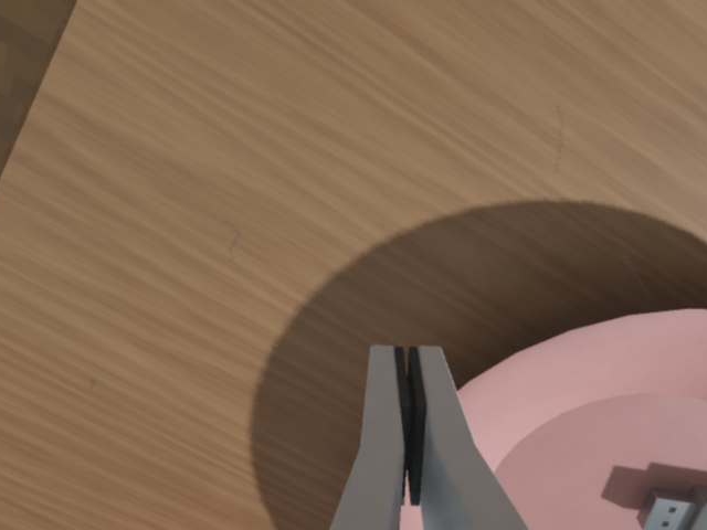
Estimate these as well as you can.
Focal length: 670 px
- distance between the USB stick @ (706, 510) and the plate @ (650, 417) (mm): 31
- the USB stick @ (706, 510) depth from viewpoint (mm): 183
- the plate @ (650, 417) camera distance (mm): 181
- measured distance the point at (643, 226) to the point at (230, 416) (mm): 119
- the point at (560, 222) z-depth (mm): 162
- range to the point at (565, 260) (mm): 166
- range to the point at (234, 35) (mm): 145
- farther object (the point at (230, 416) | the point at (643, 226)): point at (230, 416)
